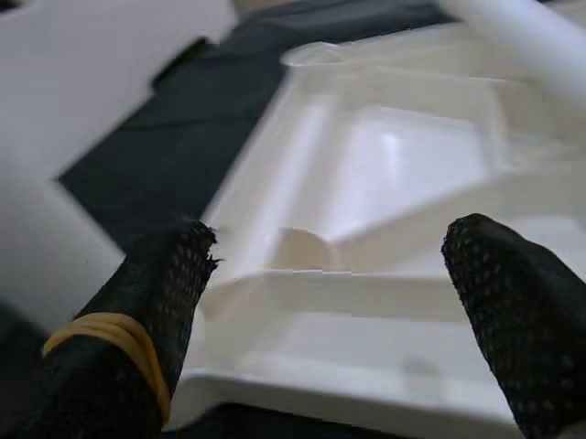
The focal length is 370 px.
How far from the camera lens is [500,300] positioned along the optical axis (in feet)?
0.249

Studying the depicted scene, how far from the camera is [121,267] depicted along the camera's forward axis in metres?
0.075

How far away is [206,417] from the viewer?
7.05 inches

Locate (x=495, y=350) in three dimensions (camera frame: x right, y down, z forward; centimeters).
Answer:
(4.1, 2.9, 7.7)

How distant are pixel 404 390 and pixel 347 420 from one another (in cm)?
2.8

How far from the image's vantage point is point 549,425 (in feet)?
0.207

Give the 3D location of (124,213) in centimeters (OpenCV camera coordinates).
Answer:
(-15.6, 0.1, 33.4)

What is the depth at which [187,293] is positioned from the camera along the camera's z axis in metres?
0.079

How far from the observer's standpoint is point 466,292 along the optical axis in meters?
0.088

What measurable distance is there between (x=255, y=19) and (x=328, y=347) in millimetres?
825

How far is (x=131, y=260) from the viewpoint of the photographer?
0.076m

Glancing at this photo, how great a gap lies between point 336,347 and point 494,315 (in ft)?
0.369

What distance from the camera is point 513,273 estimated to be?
73mm

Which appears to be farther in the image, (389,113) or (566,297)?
(389,113)

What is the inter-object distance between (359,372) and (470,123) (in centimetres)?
21.4

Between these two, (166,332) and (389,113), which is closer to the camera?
(166,332)

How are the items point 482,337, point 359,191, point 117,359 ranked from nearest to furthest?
point 117,359
point 482,337
point 359,191
